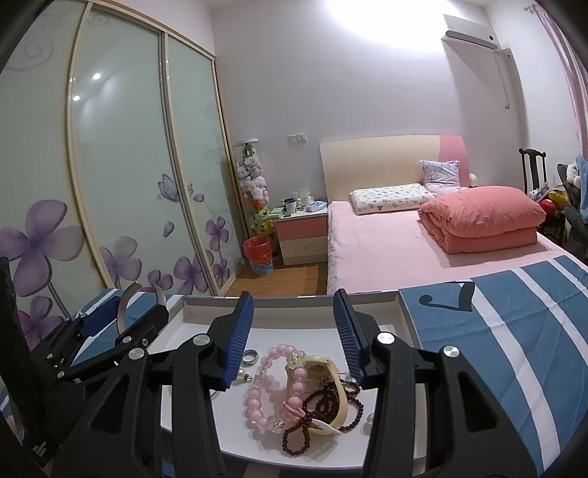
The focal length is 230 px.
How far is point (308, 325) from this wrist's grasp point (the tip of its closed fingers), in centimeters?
16.9

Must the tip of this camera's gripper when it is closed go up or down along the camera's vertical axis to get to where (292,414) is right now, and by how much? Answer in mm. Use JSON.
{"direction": "down", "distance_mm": 100}

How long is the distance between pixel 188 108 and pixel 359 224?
157.9 cm

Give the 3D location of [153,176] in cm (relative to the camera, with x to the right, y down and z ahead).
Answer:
(-84.8, -37.6, 115.0)

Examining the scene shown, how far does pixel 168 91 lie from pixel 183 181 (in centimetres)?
68.2

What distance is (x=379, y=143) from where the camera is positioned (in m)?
1.832

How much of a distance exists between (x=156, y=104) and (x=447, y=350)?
1.707m

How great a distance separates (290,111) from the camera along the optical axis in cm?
190.5

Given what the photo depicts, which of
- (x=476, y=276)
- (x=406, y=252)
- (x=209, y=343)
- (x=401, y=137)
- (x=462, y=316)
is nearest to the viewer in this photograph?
(x=209, y=343)

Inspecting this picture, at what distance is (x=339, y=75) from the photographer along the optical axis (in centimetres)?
169.7

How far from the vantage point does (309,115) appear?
189.6cm

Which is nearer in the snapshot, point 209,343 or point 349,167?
point 209,343

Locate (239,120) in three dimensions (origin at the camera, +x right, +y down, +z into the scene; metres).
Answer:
(-0.538, -1.183, 2.001)

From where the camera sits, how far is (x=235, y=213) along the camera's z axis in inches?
86.10

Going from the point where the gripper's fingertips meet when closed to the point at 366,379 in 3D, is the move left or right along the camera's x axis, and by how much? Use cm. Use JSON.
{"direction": "right", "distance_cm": 2.3}

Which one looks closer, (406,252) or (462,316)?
(462,316)

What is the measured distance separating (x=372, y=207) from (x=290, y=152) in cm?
95.8

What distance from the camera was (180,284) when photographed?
1316 mm

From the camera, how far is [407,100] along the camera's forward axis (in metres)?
1.664

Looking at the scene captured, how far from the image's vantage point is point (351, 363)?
7.8cm

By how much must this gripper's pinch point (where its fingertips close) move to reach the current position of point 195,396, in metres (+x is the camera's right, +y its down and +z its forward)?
(-0.029, 0.008, -0.081)

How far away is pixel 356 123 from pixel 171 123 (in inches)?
61.57

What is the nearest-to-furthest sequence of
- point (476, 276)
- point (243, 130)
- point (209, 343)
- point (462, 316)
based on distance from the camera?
point (209, 343) < point (462, 316) < point (476, 276) < point (243, 130)

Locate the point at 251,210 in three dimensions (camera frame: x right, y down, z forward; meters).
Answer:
(-0.414, -0.271, 2.177)

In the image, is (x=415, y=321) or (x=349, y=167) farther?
(x=349, y=167)

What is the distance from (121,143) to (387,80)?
220.6 cm

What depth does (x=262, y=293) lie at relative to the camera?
1734 mm
